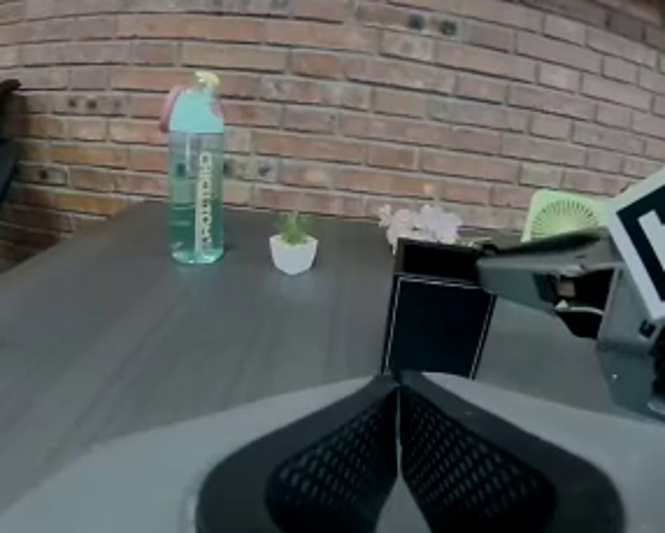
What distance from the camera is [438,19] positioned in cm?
60.3

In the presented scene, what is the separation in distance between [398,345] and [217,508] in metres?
0.264

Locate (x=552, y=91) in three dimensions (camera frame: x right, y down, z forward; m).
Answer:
(0.500, -0.397, 0.638)

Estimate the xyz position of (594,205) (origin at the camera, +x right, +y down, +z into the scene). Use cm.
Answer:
(40.6, -8.4, 44.6)

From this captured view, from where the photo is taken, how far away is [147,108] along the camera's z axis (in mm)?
733

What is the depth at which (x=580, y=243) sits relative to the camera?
188 mm

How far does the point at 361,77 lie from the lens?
26.41 inches

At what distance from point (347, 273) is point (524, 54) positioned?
2.053ft

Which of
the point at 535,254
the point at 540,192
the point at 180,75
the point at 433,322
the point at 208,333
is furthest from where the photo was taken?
the point at 180,75

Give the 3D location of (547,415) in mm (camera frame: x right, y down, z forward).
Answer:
(54, 41, 80)

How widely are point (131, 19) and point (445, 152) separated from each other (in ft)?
2.590

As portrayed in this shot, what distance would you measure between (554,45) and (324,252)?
698mm

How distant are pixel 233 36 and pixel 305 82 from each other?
19.0cm

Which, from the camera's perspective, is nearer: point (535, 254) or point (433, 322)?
point (535, 254)

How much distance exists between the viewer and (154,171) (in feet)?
2.594

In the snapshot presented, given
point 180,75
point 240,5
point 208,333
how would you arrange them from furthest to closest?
point 180,75 → point 240,5 → point 208,333

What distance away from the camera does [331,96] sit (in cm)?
69.3

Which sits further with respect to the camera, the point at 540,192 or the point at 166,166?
the point at 166,166

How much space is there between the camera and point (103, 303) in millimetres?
416

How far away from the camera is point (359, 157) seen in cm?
74.2

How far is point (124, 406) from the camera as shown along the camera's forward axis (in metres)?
0.288

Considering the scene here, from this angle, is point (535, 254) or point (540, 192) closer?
point (535, 254)

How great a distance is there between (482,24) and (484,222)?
46.5 centimetres
